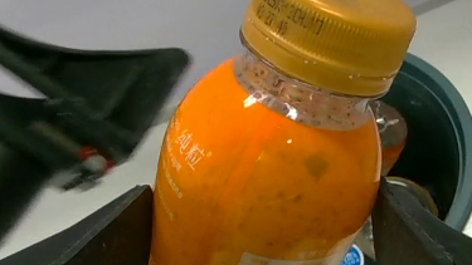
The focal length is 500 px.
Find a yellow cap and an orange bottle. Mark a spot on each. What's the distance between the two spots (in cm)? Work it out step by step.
Yellow cap: pixel (335, 30), depth ≈ 10.0 cm
Orange bottle: pixel (271, 162), depth ≈ 11.0 cm
Difference in the image plane ≈ 3.0 cm
Depth difference = 11.0 − 10.0 = 1.0 cm
Distance = √(difference in the image plane² + depth difference²) = √(3.0² + 1.0²) = 3.2 cm
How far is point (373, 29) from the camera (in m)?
0.102
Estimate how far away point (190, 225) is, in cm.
11.9
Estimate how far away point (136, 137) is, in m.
0.271
